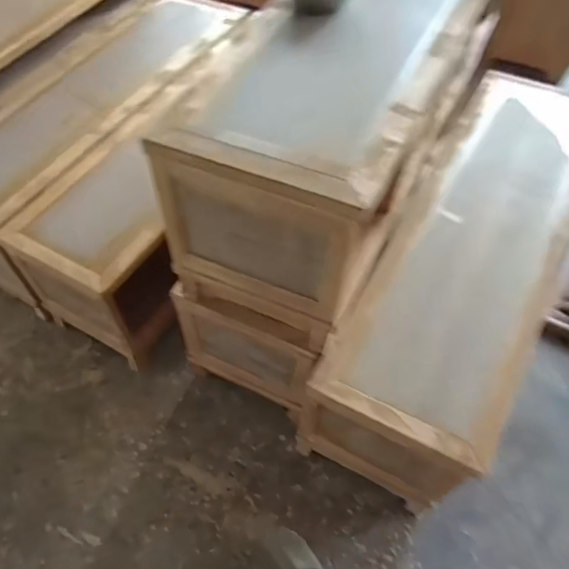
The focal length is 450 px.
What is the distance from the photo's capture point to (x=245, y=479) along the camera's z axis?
140.9 centimetres

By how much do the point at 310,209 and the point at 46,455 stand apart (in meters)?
1.248

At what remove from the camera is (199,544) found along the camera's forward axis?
1252 millimetres

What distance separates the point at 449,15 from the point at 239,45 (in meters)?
0.502

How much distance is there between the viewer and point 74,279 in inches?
56.25

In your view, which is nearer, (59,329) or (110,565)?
(110,565)

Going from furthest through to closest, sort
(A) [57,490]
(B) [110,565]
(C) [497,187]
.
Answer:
(C) [497,187] > (A) [57,490] > (B) [110,565]

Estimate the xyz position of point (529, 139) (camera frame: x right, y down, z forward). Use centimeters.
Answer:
(79.3, -44.4, 170.4)

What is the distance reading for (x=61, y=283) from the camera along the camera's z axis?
4.853 feet

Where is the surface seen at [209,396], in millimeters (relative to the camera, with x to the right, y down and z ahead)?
(-278, 417, 1579)

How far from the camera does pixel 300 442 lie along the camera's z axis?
1.452 meters

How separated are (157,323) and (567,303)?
5.209 feet

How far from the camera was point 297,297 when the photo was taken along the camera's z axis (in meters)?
1.098

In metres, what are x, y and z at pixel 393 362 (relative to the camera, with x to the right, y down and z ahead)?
(0.355, 0.276, 1.523)

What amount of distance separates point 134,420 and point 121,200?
3.094 ft

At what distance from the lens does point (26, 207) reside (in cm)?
152.8

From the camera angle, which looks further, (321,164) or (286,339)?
(286,339)

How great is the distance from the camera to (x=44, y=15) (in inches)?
75.89

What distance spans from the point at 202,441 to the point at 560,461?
4.226 ft

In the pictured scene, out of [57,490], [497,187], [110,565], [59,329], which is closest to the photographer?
[110,565]

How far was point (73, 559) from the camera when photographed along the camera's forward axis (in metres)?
1.210

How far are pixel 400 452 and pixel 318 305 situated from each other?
458mm
